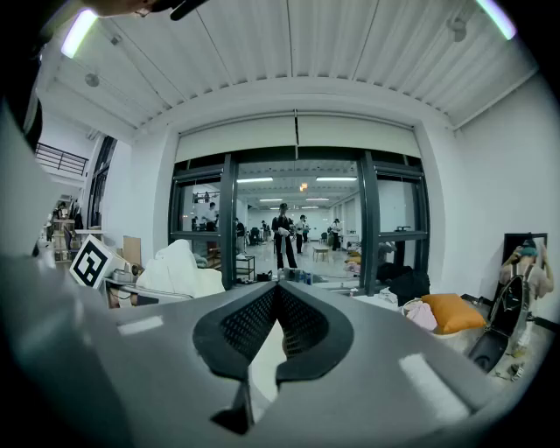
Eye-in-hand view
| proximity winner the cloth at x=178, y=270 vs the spot at x=251, y=158 | the cloth at x=178, y=270 |
| farther target (the spot at x=341, y=210, the spot at x=384, y=173) | the spot at x=341, y=210 |
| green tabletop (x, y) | not found |
